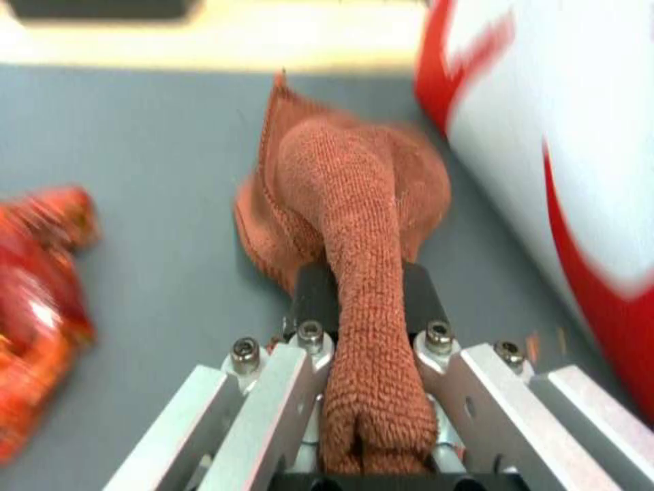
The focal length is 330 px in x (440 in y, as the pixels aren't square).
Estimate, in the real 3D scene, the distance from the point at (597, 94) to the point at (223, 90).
31.7 cm
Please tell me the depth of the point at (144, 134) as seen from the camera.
29.5 cm
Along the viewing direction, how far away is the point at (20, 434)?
12.3 cm
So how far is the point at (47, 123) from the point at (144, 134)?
9.9 cm
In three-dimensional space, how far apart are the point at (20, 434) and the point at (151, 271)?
8.2 cm
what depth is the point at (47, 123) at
30.7 cm
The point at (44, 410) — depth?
14.2 cm
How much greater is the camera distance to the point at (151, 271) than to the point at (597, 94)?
7.2 cm
